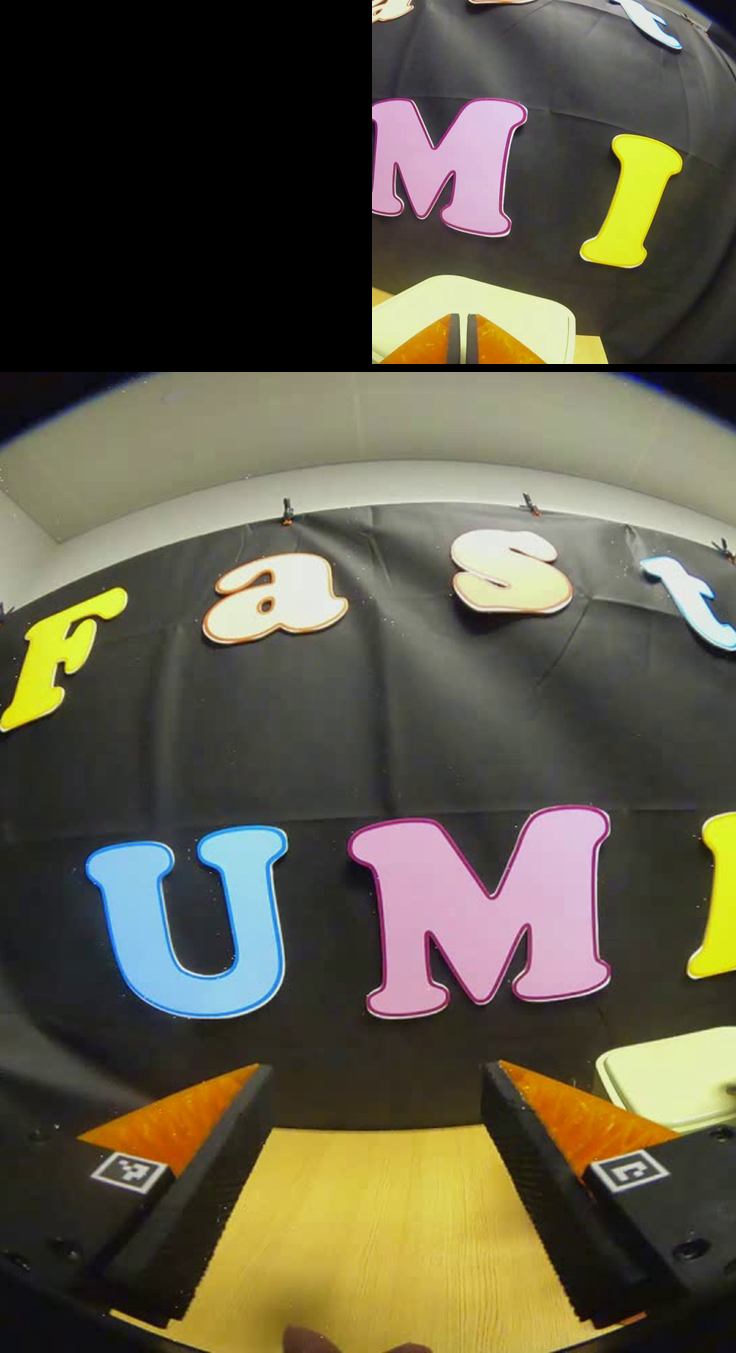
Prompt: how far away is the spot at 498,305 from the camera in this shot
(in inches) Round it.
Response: The spot at 498,305 sits about 9 in away.

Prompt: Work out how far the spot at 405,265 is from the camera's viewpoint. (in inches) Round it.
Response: Maybe 18 in.

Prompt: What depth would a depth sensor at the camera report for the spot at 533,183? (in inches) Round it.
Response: Its depth is about 17 in.

